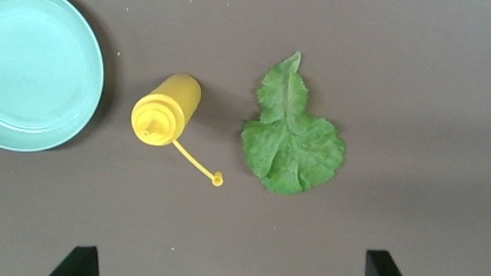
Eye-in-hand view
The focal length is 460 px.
Prompt: What lateral offset do the fingertips have to make up to be aligned with the bottle (mm)?
Response: Left: 73 mm

Prompt: Along the line the hand is pointing, how far ahead of the fingertips does the leaf lie (mm)?
Response: Around 372 mm

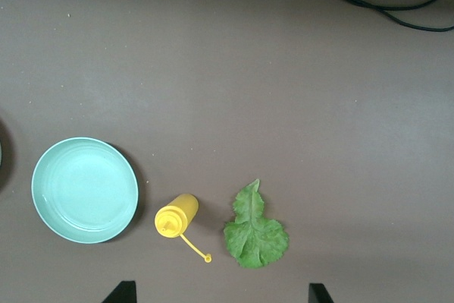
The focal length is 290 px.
Prompt: What lateral offset do the fingertips have to make up to be aligned with the lettuce leaf (mm)?
Response: Right: 39 mm

Prompt: Along the line the hand is pointing, how far ahead of the fingertips does the lettuce leaf lie (mm)?
Response: Around 386 mm

